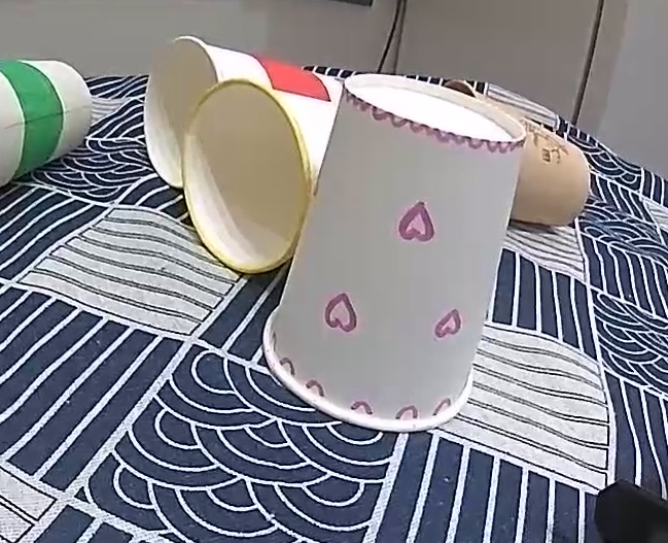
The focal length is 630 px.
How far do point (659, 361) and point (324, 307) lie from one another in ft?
0.592

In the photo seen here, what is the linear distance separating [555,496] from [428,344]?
0.064 m

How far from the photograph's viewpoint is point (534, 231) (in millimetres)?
356

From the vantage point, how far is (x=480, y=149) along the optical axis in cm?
15.7

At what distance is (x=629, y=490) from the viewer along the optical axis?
0.483 ft

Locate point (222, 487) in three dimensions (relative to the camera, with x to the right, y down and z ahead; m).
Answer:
(-0.028, 0.056, 0.156)

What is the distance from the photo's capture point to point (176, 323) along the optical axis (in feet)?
0.691

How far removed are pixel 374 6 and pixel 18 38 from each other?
0.637m

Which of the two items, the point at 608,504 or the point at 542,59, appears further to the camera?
the point at 542,59

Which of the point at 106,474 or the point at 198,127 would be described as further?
the point at 198,127

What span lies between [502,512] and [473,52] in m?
0.981

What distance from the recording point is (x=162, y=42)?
0.995m

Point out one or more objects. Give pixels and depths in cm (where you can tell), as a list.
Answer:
- yellow-rimmed white cup (250, 172): 24.7 cm
- red-banded cup (177, 111)

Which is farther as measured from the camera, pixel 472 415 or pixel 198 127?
pixel 198 127

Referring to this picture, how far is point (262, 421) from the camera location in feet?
0.593

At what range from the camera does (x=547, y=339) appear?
0.840 ft

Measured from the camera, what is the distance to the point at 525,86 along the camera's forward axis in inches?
36.76

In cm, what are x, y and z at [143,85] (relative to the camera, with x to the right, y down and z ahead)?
(-13.2, -14.1, 44.1)
